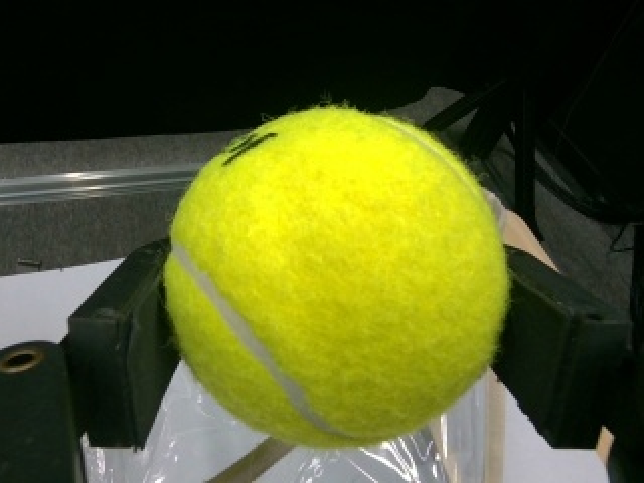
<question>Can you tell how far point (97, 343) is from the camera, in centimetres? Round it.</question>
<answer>Roughly 6 centimetres.</answer>
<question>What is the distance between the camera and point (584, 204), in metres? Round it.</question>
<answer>Roughly 1.48 metres.</answer>
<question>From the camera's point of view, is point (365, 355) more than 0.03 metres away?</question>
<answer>Yes.</answer>
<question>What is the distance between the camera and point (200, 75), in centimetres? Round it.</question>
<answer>Roughly 116 centimetres.</answer>
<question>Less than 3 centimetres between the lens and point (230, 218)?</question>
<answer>No.</answer>
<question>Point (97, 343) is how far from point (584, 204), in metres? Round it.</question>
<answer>Roughly 1.67 metres.</answer>
